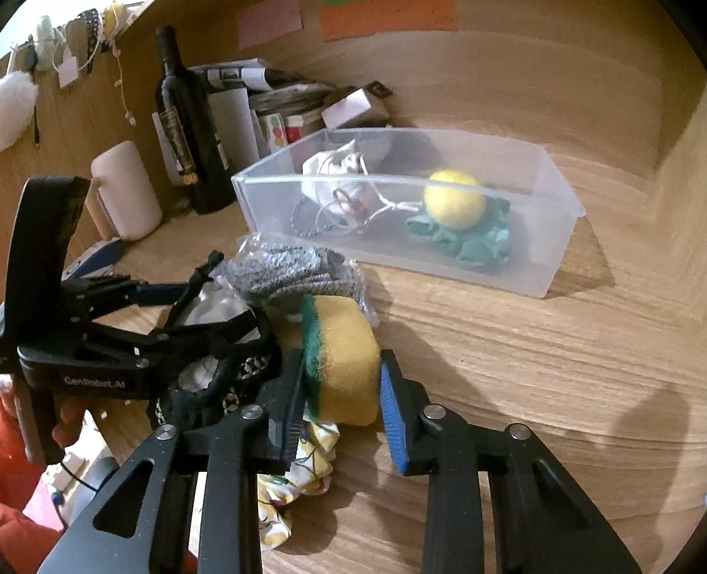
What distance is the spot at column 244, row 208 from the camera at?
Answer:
Approximately 23.1 cm.
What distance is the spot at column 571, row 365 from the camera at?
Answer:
Approximately 13.2 cm.
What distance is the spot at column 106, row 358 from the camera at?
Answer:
Approximately 9.1 cm.
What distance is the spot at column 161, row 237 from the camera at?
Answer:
Approximately 33.9 cm.
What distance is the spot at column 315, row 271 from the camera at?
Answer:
Approximately 17.2 cm.
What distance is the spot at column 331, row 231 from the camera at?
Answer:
Approximately 21.8 cm.
